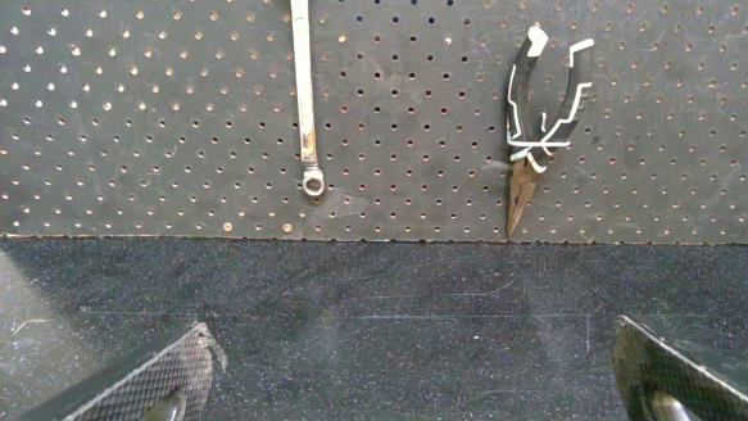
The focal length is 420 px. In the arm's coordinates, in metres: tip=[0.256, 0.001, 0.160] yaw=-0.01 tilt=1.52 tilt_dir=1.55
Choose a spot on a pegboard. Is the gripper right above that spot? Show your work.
Pegboard: at (149, 140)
Spot straight below the gripper: below the image
Offset right in the image ≈ -0.216 m
Offset up in the image ≈ 0.233 m
Image right, in the arm's axes = (cos(yaw), sin(yaw)) = (cos(-0.01), sin(-0.01)) = (1.000, -0.010)
Image up, in the arm's axes = (-sin(yaw), cos(yaw)) = (0.010, 1.000)
Move = offset right × image right + offset up × image up = -0.216 × (1.000, -0.010) + 0.233 × (0.010, 1.000) = (-0.214, 0.235) m
New position = tip + move = (0.256, 0.001) + (-0.214, 0.235) = (0.042, 0.236) m
Distance to move = √((-0.214)² + 0.235²) = 0.318 m
Lined up (within 0.02 m)? 0.318 ≥ 0.02, so no
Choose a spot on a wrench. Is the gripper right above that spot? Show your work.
Wrench: at (312, 188)
Spot straight below the gripper: below the image
Offset right in the image ≈ -0.085 m
Offset up in the image ≈ 0.236 m
Image right, in the arm's axes = (cos(yaw), sin(yaw)) = (cos(-0.01), sin(-0.01)) = (1.000, -0.010)
Image up, in the arm's axes = (-sin(yaw), cos(yaw)) = (0.010, 1.000)
Move = offset right × image right + offset up × image up = -0.085 × (1.000, -0.010) + 0.236 × (0.010, 1.000) = (-0.083, 0.237) m
New position = tip + move = (0.256, 0.001) + (-0.083, 0.237) = (0.173, 0.238) m
Distance to move = √((-0.083)² + 0.237²) = 0.251 m
Lined up (within 0.02 m)? 0.251 ≥ 0.02, so no
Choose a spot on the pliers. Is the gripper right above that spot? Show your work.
Pliers: at (536, 134)
Spot straight below the gripper: below the image
Offset right in the image ≈ 0.096 m
Offset up in the image ≈ 0.257 m
Image right, in the arm's axes = (cos(yaw), sin(yaw)) = (cos(-0.01), sin(-0.01)) = (1.000, -0.010)
Image up, in the arm's axes = (-sin(yaw), cos(yaw)) = (0.010, 1.000)
Move = offset right × image right + offset up × image up = 0.096 × (1.000, -0.010) + 0.257 × (0.010, 1.000) = (0.099, 0.256) m
New position = tip + move = (0.256, 0.001) + (0.099, 0.256) = (0.355, 0.257) m
Distance to move = √(0.099² + 0.256²) = 0.274 m
Lined up (within 0.02 m)? 0.274 ≥ 0.02, so no
